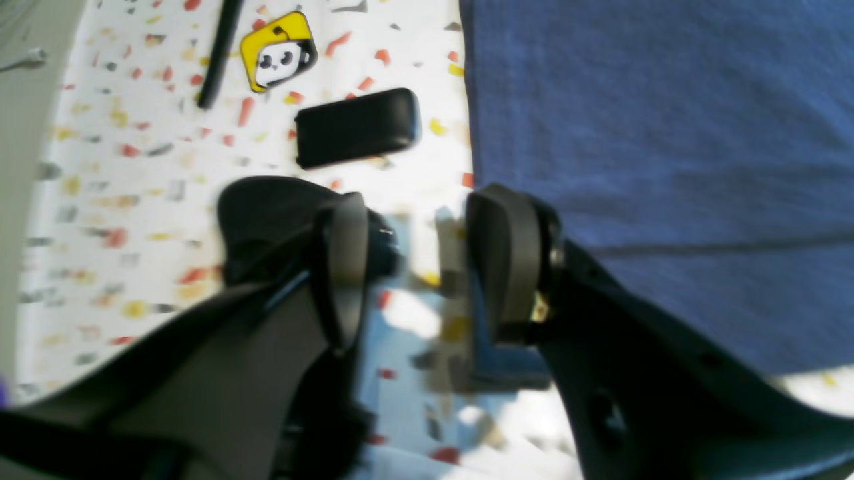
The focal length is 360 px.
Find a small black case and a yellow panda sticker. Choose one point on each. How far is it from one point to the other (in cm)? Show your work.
Small black case: pixel (357, 127), depth ≈ 20.6 cm
Yellow panda sticker: pixel (277, 51), depth ≈ 23.9 cm
Gap in the image plane ≈ 8.6 cm
Depth gap = 23.9 - 20.6 = 3.3 cm
Total distance = sqrt(gap in the image plane^2 + depth gap^2) = sqrt(8.6^2 + 3.3^2) = 9.2 cm
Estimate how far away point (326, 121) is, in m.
0.21
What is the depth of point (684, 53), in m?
0.17
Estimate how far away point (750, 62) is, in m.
0.16
